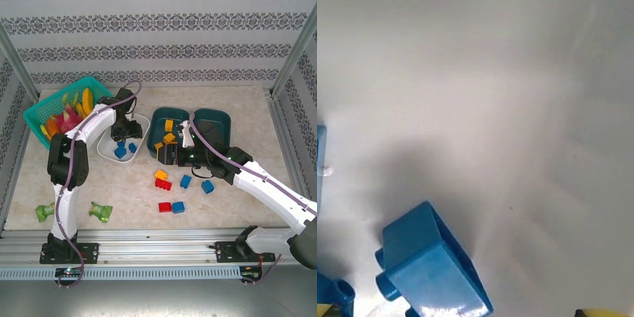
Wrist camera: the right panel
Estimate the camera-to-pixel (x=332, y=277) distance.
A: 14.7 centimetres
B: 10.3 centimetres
A
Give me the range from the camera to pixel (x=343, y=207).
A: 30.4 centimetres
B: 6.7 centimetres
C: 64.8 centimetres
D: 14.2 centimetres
D
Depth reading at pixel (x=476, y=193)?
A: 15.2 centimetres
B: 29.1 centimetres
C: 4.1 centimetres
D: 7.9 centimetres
A
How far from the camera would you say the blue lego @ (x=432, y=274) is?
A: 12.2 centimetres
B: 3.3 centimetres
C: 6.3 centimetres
A
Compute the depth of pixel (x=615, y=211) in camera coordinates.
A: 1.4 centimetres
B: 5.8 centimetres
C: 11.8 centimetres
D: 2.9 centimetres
C
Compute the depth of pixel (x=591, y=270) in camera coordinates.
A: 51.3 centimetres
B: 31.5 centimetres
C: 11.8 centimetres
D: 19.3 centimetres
C
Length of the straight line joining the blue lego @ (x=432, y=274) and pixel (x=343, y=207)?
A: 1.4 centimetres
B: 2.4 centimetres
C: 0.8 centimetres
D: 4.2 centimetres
D
